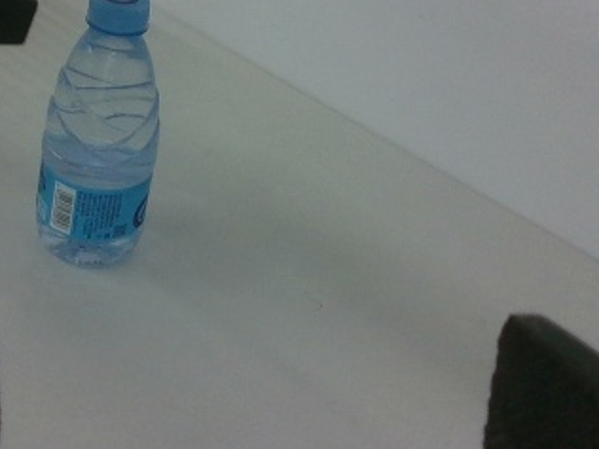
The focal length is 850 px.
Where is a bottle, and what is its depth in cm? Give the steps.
Position in the image: (101, 122)
Opposite edges: (48, 116), (158, 136)
Apparent size = sqrt((158 - 48)**2 + (136 - 116)**2) = 112 px
True size ~ 6.0 cm
Distance = focal length * true size / apparent size = 850 * 6.0 / 112 = 45.5 cm
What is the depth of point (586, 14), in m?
0.566
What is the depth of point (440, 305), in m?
0.537
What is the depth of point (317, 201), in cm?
60.8
